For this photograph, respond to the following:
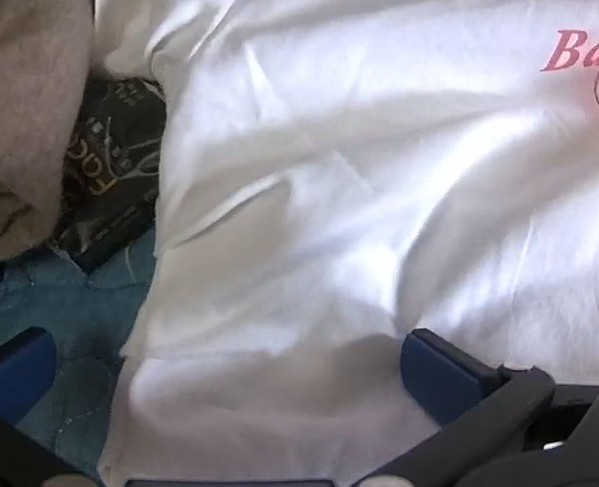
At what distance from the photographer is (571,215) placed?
0.511ft

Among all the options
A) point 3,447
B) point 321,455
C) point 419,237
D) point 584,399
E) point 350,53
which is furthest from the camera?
point 350,53

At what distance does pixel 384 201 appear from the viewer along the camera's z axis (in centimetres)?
15.6

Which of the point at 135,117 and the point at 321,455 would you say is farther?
the point at 135,117

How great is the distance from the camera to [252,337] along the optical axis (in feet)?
0.461

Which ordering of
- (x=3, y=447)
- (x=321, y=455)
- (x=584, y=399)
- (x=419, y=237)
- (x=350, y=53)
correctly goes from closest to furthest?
(x=3, y=447)
(x=584, y=399)
(x=321, y=455)
(x=419, y=237)
(x=350, y=53)

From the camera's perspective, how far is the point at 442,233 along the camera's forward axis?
0.156 metres

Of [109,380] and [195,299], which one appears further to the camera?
[109,380]

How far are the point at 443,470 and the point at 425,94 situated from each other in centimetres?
13.6

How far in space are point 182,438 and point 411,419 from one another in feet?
0.196

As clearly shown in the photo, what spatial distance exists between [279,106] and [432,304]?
0.256 ft

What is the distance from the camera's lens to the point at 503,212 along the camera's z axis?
0.158 m

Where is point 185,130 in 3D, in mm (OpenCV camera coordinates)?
(-36, -36, 167)

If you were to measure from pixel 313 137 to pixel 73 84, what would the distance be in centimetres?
9.7

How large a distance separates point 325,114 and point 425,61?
1.76 inches

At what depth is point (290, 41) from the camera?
0.588ft

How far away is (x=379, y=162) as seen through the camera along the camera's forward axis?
0.160 m

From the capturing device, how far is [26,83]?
6.60 inches

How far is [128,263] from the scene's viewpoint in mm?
186

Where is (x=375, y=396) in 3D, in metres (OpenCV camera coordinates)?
(0.021, 0.040, 0.138)

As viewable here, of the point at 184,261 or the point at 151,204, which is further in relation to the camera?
the point at 151,204

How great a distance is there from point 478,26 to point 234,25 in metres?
0.094

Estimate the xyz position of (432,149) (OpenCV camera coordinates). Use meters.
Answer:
(0.042, -0.028, 0.164)
